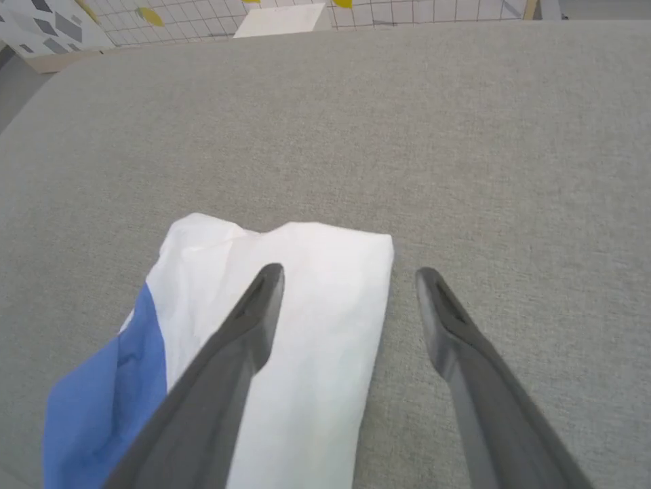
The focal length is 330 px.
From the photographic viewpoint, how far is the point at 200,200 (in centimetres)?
28.4

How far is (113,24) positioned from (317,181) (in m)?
1.23

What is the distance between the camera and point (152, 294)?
0.22 m

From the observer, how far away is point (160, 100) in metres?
0.37

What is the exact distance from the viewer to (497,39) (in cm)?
29.4

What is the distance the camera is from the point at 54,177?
1.200 ft

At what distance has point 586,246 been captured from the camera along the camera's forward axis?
189 millimetres

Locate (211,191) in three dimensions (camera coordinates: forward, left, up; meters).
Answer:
(0.285, 0.096, 0.045)

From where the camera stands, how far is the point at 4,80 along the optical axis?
1528 mm

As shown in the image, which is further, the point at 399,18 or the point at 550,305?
the point at 399,18

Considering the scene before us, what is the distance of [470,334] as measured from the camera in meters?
0.08

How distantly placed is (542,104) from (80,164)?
441 millimetres

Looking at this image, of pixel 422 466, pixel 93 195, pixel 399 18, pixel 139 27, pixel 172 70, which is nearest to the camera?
pixel 422 466

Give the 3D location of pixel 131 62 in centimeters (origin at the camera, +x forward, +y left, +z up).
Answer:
(45.7, 26.5, 24.8)

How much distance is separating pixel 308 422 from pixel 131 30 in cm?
131.4

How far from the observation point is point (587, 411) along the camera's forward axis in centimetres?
15.8

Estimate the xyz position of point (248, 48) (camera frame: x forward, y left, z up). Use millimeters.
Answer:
(394, 90, 230)

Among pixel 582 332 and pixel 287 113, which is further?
pixel 287 113

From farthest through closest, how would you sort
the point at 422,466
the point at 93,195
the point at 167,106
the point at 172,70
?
the point at 172,70 > the point at 167,106 > the point at 93,195 > the point at 422,466

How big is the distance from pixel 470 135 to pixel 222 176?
0.20m

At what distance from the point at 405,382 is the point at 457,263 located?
78mm

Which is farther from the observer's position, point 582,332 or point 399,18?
point 399,18

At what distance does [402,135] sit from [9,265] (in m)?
0.40
